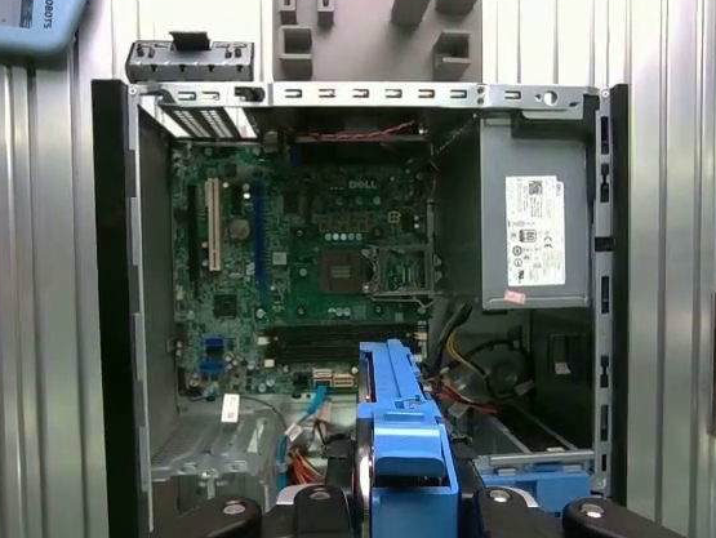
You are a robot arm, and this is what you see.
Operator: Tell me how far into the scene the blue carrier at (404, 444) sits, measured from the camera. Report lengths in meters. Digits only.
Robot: 0.124
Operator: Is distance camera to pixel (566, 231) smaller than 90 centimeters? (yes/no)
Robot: Yes.
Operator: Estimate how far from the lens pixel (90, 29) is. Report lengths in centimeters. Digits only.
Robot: 48.5
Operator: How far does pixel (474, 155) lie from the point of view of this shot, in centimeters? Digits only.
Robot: 37.2
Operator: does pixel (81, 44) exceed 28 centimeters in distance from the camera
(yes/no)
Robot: Yes.
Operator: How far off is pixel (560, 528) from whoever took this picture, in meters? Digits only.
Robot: 0.105
